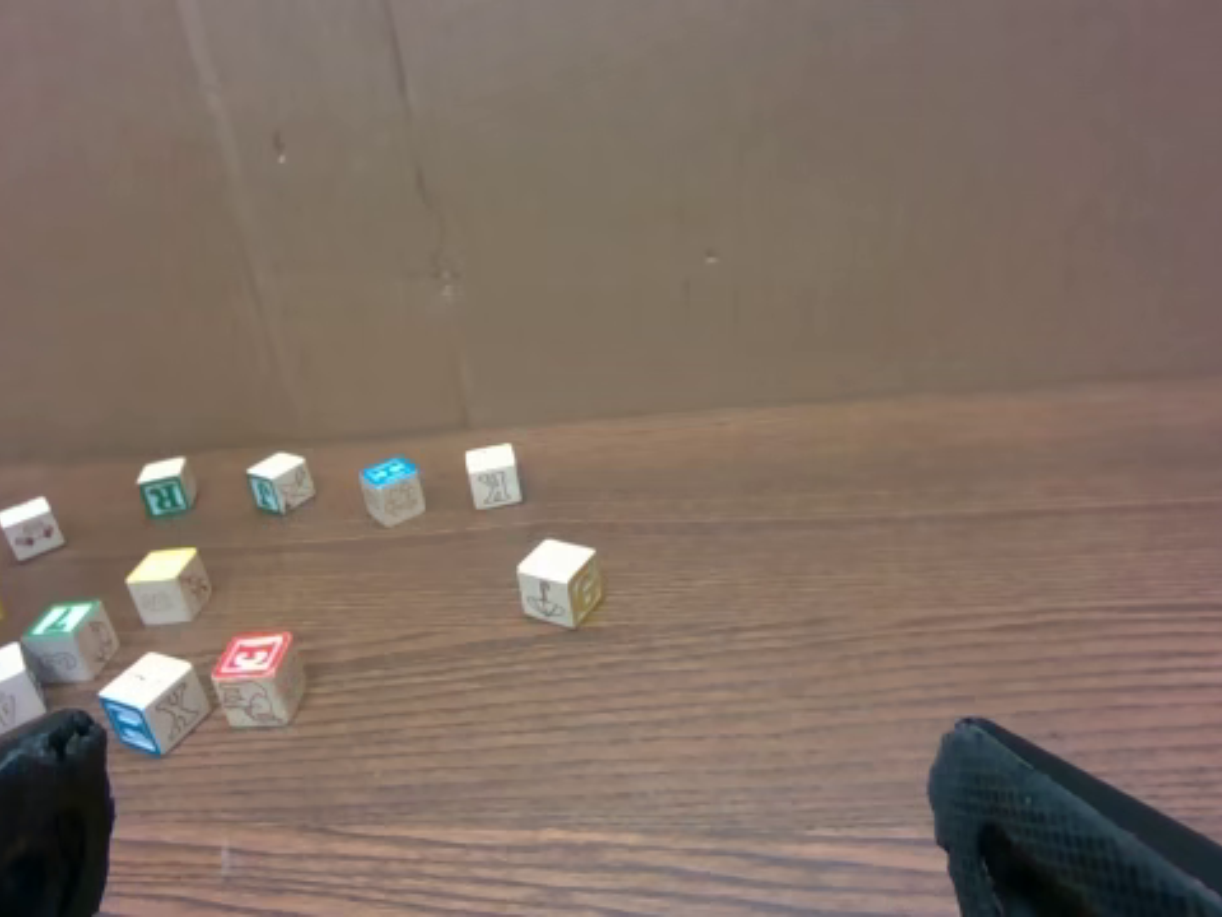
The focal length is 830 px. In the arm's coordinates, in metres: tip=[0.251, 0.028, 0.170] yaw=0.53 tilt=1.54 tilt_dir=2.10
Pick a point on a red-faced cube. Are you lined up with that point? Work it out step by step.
Red-faced cube: pixel (260, 671)
Spot straight below the gripper: below the image
Gap right in the image ≈ -0.148 m
Gap up in the image ≈ 0.215 m
Image right, in the arm's axes = (cos(yaw), sin(yaw)) = (cos(0.53), sin(0.53)) = (0.863, 0.506)
Image up, in the arm's axes = (-sin(yaw), cos(yaw)) = (-0.506, 0.863)
Move = gap right × image right + gap up × image up = -0.148 × (0.863, 0.506) + 0.215 × (-0.506, 0.863) = (-0.237, 0.111) m
New position = tip + move = (0.251, 0.028) + (-0.237, 0.111) = (0.014, 0.139) m
Distance to move = √((-0.237)² + 0.111²) = 0.262 m
Lined up (within 0.02 m)? 0.262 ≥ 0.02, so no
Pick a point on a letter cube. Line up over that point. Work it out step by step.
Letter cube: pixel (154, 699)
Spot straight below the gripper: below the image
Gap right in the image ≈ -0.193 m
Gap up in the image ≈ 0.205 m
Image right, in the arm's axes = (cos(yaw), sin(yaw)) = (cos(0.53), sin(0.53)) = (0.863, 0.506)
Image up, in the arm's axes = (-sin(yaw), cos(yaw)) = (-0.506, 0.863)
Move = gap right × image right + gap up × image up = -0.193 × (0.863, 0.506) + 0.205 × (-0.506, 0.863) = (-0.270, 0.079) m
New position = tip + move = (0.251, 0.028) + (-0.270, 0.079) = (-0.019, 0.107) m
Distance to move = √((-0.270)² + 0.079²) = 0.281 m
Lined up before moving (within 0.02 m)? 0.281 ≥ 0.02, so no
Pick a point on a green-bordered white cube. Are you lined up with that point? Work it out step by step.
Green-bordered white cube: pixel (70, 640)
Spot straight below the gripper: below the image
Gap right in the image ≈ -0.265 m
Gap up in the image ≈ 0.261 m
Image right, in the arm's axes = (cos(yaw), sin(yaw)) = (cos(0.53), sin(0.53)) = (0.863, 0.506)
Image up, in the arm's axes = (-sin(yaw), cos(yaw)) = (-0.506, 0.863)
Move = gap right × image right + gap up × image up = -0.265 × (0.863, 0.506) + 0.261 × (-0.506, 0.863) = (-0.361, 0.091) m
New position = tip + move = (0.251, 0.028) + (-0.361, 0.091) = (-0.110, 0.119) m
Distance to move = √((-0.361)² + 0.091²) = 0.372 m
Lined up (within 0.02 m)? 0.372 ≥ 0.02, so no
